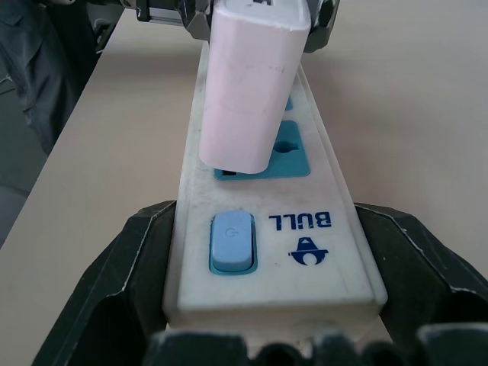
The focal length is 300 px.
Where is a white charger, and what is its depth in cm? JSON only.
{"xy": [252, 85], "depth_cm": 7.7}
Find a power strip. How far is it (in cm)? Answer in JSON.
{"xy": [335, 266], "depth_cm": 7.8}
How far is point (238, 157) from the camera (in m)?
0.09
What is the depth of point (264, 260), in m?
0.08
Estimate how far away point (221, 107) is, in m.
0.08
